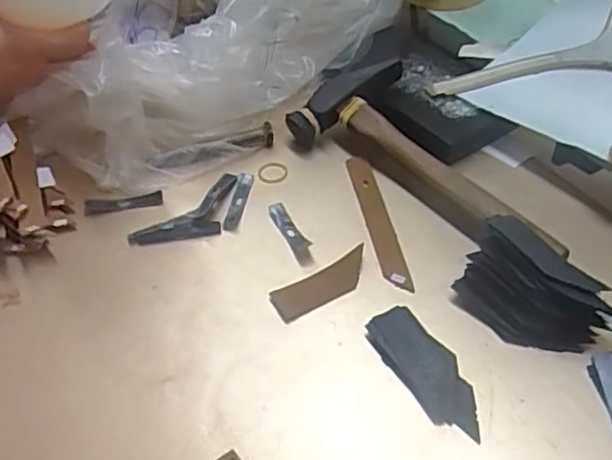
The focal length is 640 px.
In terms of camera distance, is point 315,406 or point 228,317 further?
point 228,317

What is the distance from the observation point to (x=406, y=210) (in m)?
0.430

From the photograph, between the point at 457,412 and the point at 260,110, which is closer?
the point at 457,412

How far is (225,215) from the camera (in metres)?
0.431

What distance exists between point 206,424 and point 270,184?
183mm

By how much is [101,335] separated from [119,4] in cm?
34.1

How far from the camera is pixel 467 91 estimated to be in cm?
46.9

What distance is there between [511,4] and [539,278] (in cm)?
32.6

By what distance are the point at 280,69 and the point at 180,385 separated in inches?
9.51

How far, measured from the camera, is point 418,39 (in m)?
0.536

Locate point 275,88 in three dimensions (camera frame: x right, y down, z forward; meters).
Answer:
(-0.022, -0.103, 0.469)

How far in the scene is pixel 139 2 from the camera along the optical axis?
1.840ft

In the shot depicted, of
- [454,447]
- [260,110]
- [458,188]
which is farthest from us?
[260,110]

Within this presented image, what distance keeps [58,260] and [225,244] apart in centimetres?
10.8

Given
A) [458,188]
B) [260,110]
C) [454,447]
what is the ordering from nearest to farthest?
[454,447]
[458,188]
[260,110]

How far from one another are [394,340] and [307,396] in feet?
0.188

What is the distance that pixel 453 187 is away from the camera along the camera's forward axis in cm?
42.0

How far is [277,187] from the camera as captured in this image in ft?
1.486

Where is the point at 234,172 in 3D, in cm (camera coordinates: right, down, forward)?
(-5.1, -4.1, 46.0)

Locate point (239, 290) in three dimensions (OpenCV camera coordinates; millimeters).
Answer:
(-41, 36, 390)

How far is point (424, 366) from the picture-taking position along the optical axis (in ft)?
1.122

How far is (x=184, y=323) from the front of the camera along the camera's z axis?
375 millimetres

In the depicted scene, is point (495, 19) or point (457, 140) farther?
point (495, 19)
